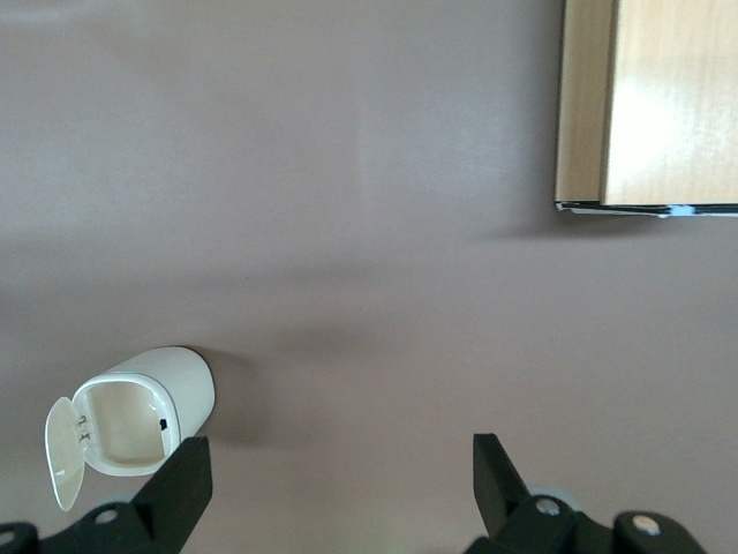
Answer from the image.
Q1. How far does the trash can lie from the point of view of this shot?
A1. About 0.56 meters

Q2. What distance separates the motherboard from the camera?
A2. I don't see the motherboard anywhere in the frame.

